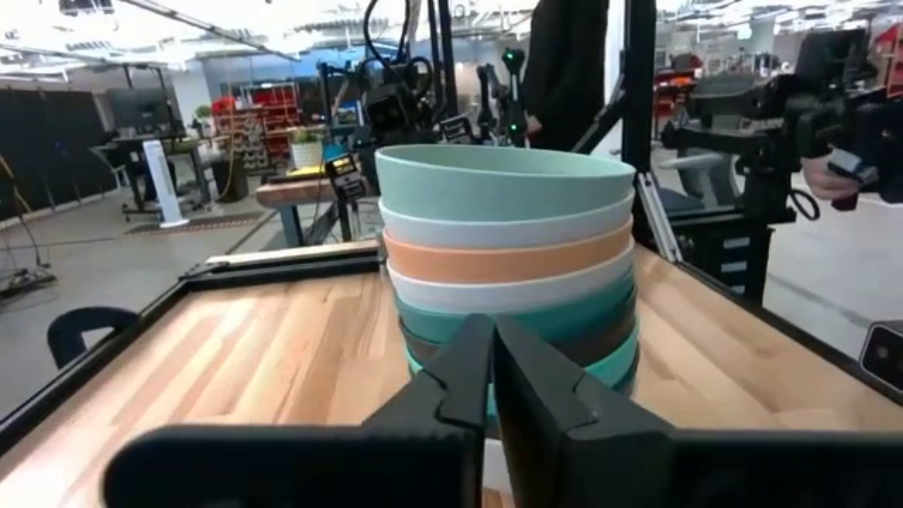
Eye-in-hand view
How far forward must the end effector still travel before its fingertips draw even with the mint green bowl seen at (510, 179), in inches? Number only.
4.3
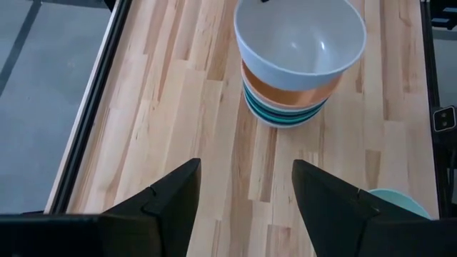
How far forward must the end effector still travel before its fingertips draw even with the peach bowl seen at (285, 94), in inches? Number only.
8.1
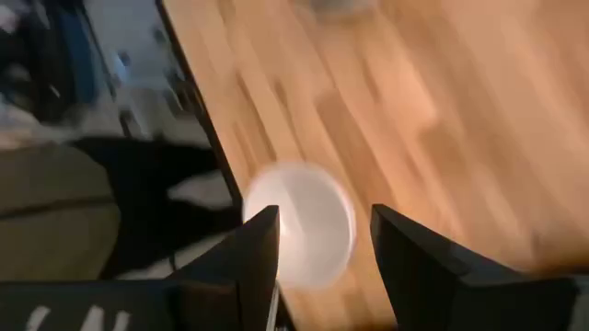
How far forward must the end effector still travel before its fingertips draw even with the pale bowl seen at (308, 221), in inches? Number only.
10.3
